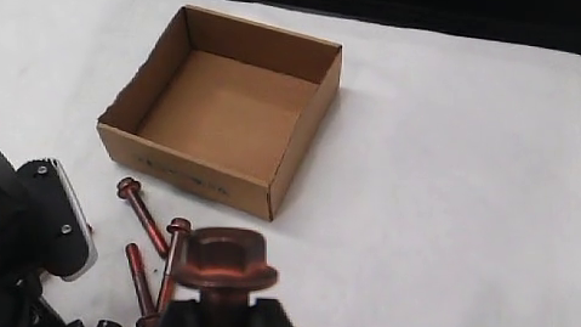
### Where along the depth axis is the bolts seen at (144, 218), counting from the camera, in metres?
0.455 metres

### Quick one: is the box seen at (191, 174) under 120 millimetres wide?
no

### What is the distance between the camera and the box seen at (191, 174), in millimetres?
449 millimetres

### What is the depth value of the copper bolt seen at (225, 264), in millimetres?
106 millimetres

